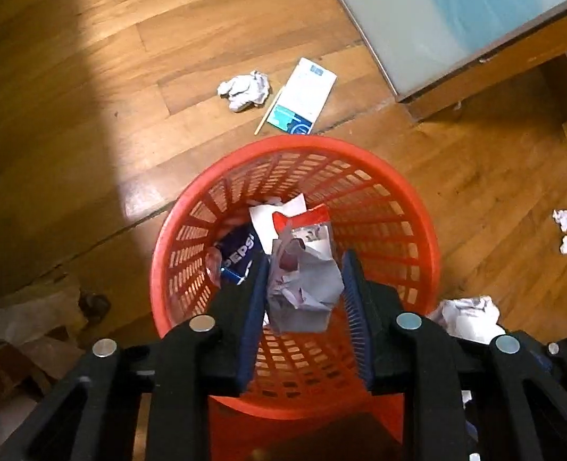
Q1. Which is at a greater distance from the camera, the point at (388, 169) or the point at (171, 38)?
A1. Probably the point at (171, 38).

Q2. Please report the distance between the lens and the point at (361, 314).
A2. It's 9.3 centimetres away.

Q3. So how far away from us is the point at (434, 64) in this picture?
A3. That's 43.9 centimetres.

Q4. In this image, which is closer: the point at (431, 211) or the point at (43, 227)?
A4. It looks like the point at (43, 227) is nearer.

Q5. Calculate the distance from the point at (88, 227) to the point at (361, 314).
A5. The distance is about 50.5 centimetres.

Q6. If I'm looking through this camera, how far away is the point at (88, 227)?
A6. The camera is 46.5 centimetres from the point at (88, 227).

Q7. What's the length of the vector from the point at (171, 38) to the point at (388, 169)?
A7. About 44.3 centimetres, straight-line.

